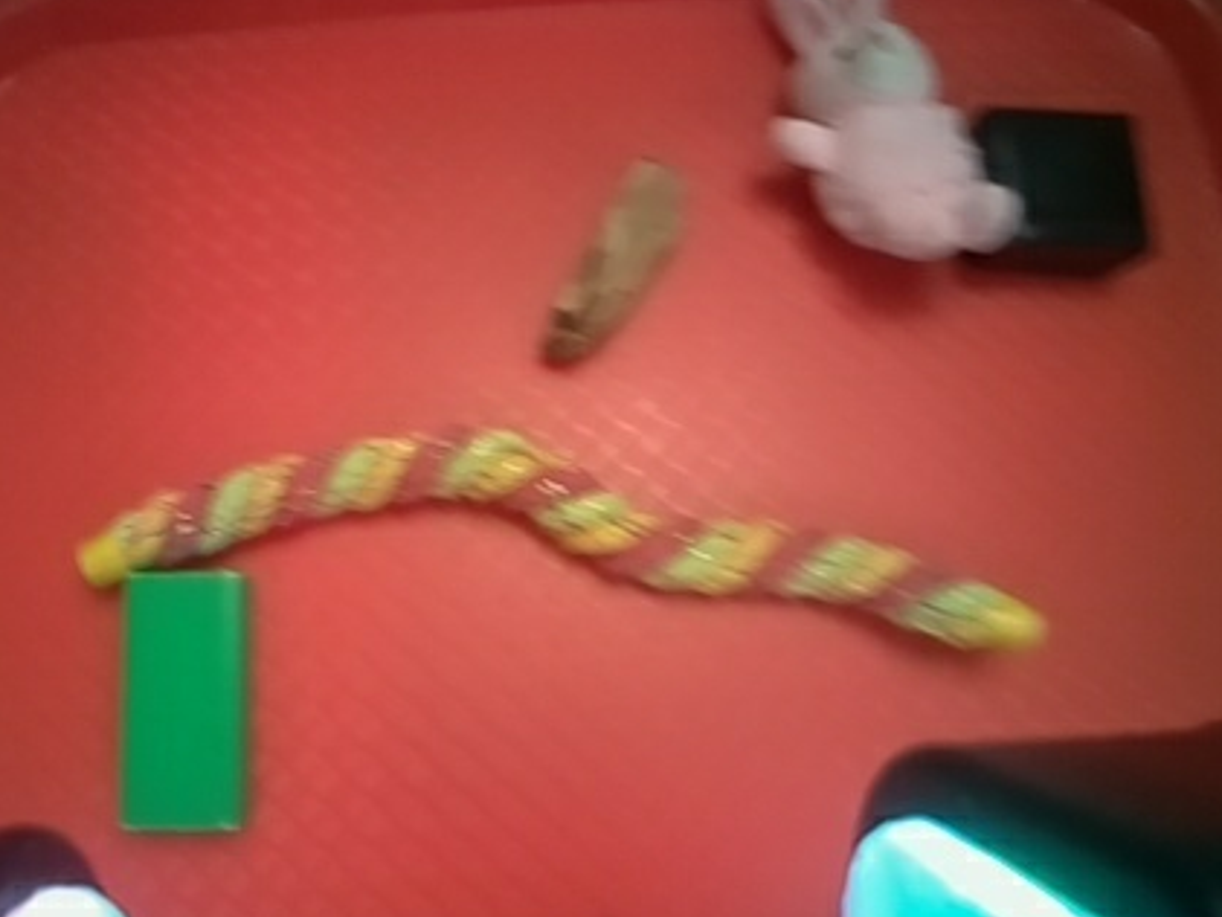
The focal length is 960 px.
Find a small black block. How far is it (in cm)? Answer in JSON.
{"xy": [1060, 192], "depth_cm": 24.8}
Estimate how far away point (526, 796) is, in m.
0.23
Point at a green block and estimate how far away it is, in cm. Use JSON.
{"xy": [184, 700], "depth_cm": 22.5}
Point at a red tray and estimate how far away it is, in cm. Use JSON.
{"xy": [378, 146], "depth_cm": 26.5}
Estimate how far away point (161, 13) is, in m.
0.27
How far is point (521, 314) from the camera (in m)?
0.26
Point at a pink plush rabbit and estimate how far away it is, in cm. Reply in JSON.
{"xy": [883, 137], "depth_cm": 23.8}
